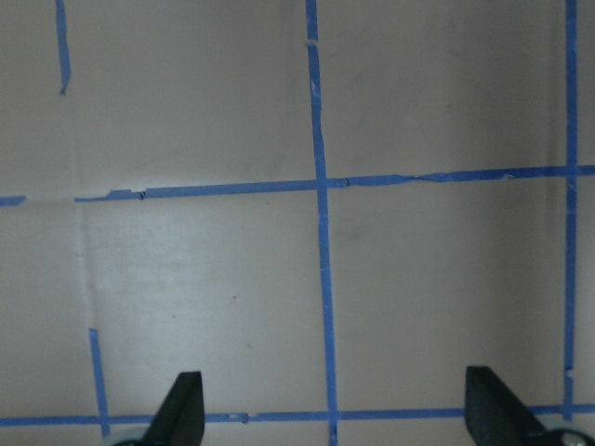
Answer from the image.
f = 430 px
Seen from the camera, the spot at pixel (211, 222) lies at a depth of 43.4 centimeters.
The spot at pixel (196, 171) appears at a camera distance of 42.8 centimeters.
The spot at pixel (92, 342) appears at a camera distance of 45.5 centimeters.
The estimated depth of the spot at pixel (326, 67) from the camera is 40.9 centimeters.
Relative to the camera, the spot at pixel (429, 50) sits at a depth of 40.3 centimeters.
Between the spot at pixel (326, 67) and the spot at pixel (19, 283), the distance is 38.5 centimeters.
The spot at pixel (238, 160) and the spot at pixel (429, 50) sit about 20.7 centimeters from each other.
The picture puts the spot at pixel (238, 160) at a depth of 42.4 centimeters.
